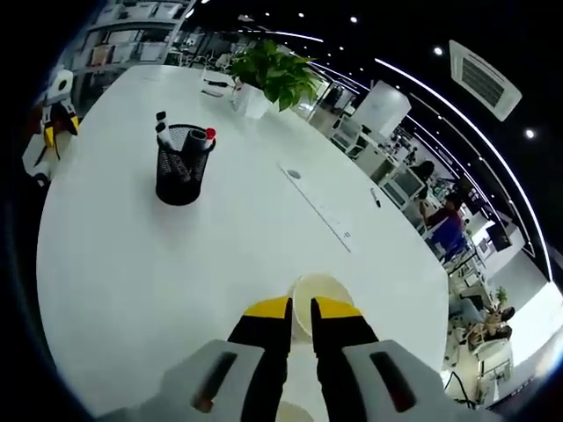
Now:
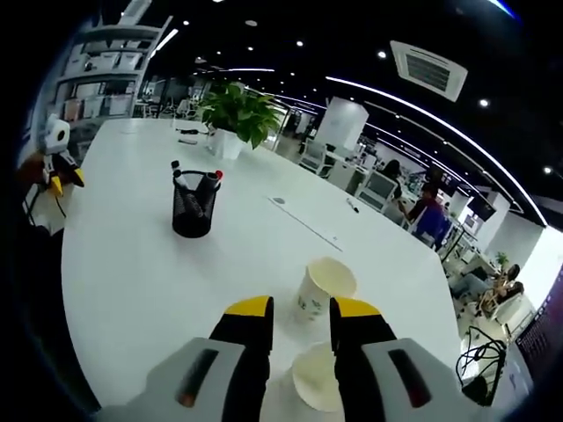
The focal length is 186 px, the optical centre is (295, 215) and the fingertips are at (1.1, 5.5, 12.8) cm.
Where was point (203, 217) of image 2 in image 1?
[191, 182]
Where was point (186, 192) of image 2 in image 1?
[169, 151]
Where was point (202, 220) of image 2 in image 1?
[190, 185]
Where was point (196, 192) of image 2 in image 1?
[181, 152]
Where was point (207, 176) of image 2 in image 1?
[192, 135]
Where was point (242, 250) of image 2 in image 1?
[230, 229]
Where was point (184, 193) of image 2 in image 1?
[167, 152]
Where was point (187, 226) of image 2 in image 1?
[171, 191]
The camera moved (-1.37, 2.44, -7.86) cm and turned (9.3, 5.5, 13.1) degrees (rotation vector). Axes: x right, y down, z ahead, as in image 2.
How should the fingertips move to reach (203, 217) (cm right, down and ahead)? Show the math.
Match in image 1: (191, 182)
Lens distortion: too large to triangulate
Depth ≈ 30.3 cm
Right of the camera ≈ -16.4 cm
Down from the camera ≈ 0.4 cm
From the fingertips = (right, down, depth) - fingertips = (-16.4, 0.4, 30.3) - (1.1, 5.5, 12.8) = (-17.5, -5.1, 17.5) cm
If I closed now, would that point be between the fingertips? no
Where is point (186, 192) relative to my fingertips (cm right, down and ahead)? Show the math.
Match in image 1: (169, 151)
Lens distortion: too large to triangulate
Depth ≈ 25.2 cm
Right of the camera ≈ -16.9 cm
Down from the camera ≈ -3.6 cm
From the fingertips = (right, down, depth) - fingertips = (-16.9, -3.6, 25.2) - (1.1, 5.5, 12.8) = (-18.0, -9.1, 12.4) cm
If I closed now, would that point be between the fingertips? no
